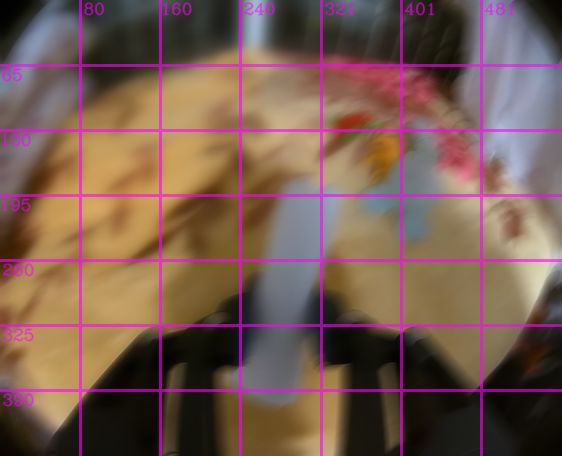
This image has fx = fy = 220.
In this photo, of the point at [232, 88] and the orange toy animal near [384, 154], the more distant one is the point at [232, 88].
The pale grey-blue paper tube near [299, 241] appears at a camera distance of 10.2 cm.
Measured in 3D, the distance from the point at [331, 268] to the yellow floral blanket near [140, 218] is 16.8 cm.
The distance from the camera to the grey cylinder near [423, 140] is 22.6 cm.
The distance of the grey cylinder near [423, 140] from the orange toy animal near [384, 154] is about 7.6 cm.
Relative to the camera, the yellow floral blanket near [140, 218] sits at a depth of 16.6 cm.
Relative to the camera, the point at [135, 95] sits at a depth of 29.1 cm.
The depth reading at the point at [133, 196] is 17.6 cm.
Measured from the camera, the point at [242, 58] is 37.1 cm away.
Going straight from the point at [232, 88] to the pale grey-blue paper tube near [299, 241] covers 33.5 cm.
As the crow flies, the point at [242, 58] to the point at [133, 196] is 40.6 cm.
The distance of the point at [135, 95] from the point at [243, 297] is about 44.6 cm.
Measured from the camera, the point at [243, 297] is 9.4 cm away.
